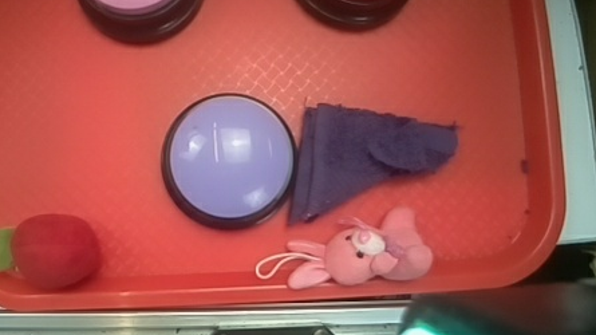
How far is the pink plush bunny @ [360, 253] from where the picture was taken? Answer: It's about 25.7 centimetres away.
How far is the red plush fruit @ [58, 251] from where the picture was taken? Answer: It's about 24.3 centimetres away.
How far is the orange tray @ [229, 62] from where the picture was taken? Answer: It's about 29.0 centimetres away.
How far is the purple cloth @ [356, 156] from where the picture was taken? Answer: It's about 27.5 centimetres away.
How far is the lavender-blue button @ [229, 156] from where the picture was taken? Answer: It's about 25.5 centimetres away.
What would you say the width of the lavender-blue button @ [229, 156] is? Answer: That'd be about 7.6 centimetres.
